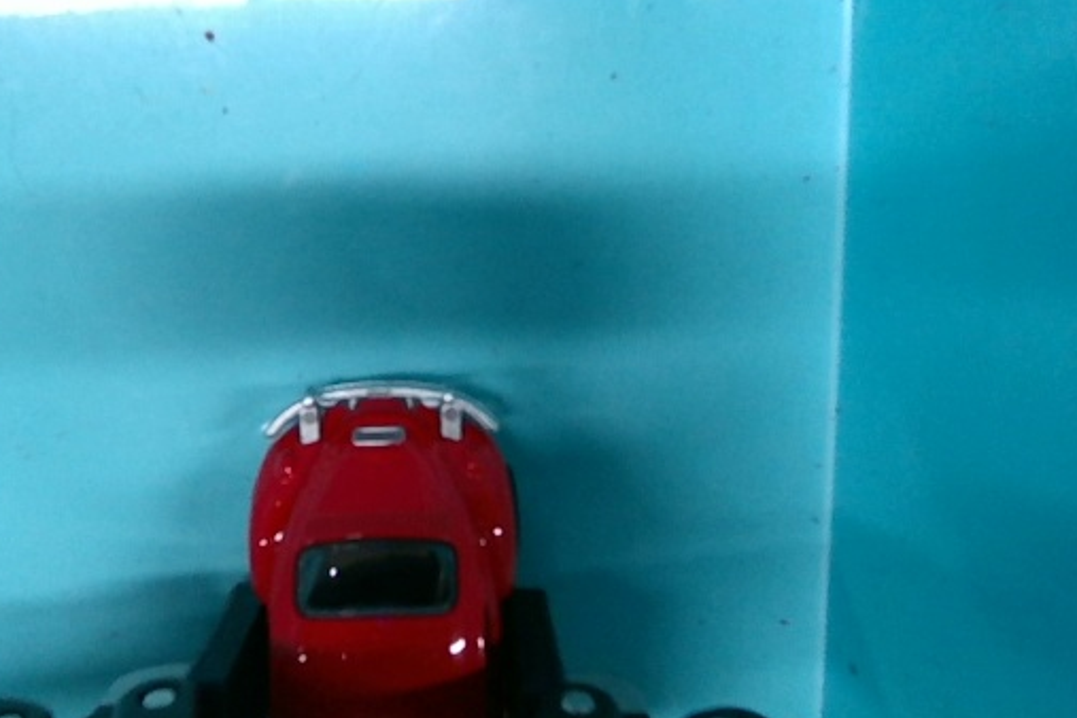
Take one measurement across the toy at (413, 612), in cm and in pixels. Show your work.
True span ≈ 3.4 cm
Edges: (268, 612), (500, 612)
Apparent span = 500 - 268 = 232 px
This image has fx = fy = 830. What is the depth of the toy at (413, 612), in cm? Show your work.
Distance = focal length · true span / apparent span = 830 · 3.4 / 232 = 12.2 cm
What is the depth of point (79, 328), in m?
0.147
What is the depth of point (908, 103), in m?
0.137
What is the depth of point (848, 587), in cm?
16.6
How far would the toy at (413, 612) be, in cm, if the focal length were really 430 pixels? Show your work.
Distance = focal length · true span / apparent span = 430 · 3.4 / 232 = 6.3 cm
